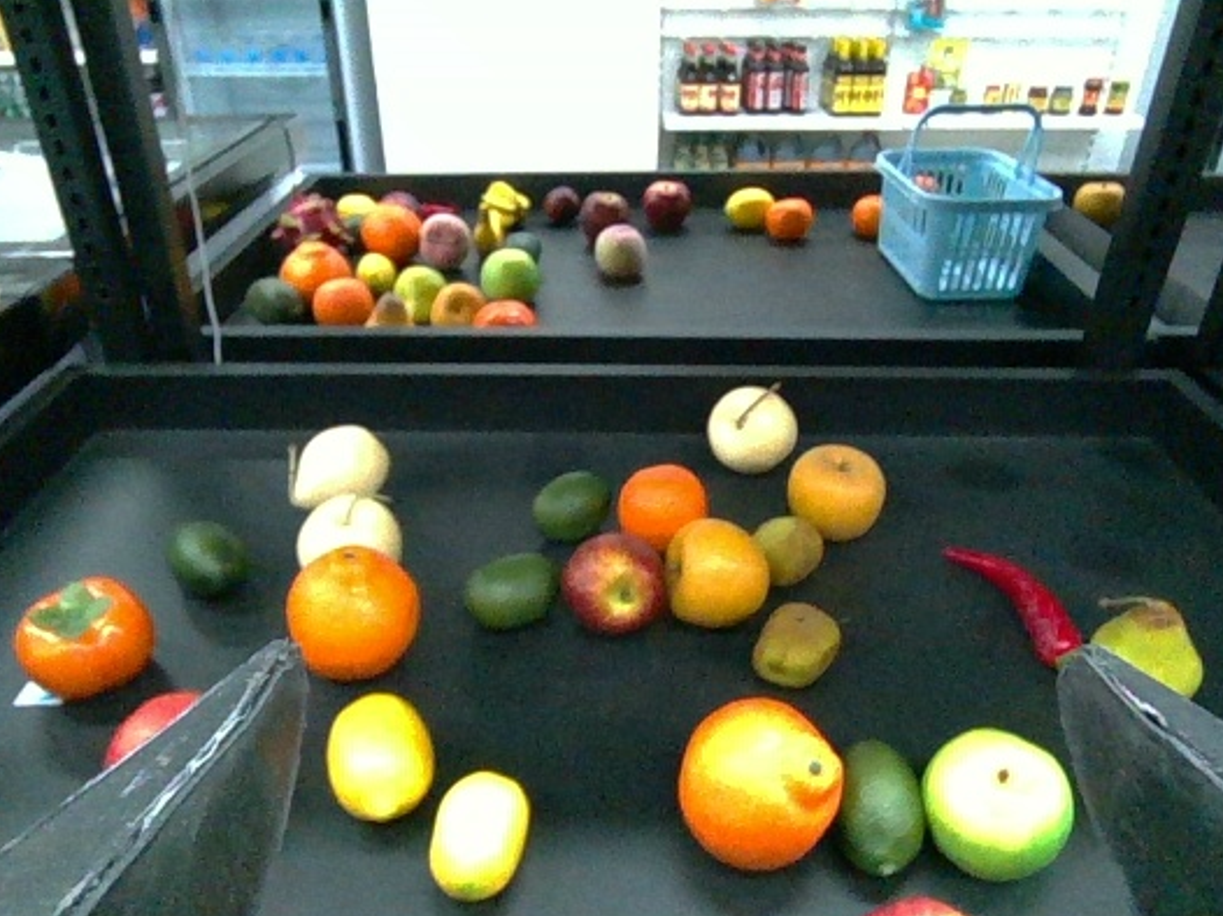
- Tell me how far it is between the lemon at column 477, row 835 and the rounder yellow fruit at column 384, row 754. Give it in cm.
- 8 cm.
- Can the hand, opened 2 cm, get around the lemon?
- No.
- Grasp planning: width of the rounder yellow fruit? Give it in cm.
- 7 cm.
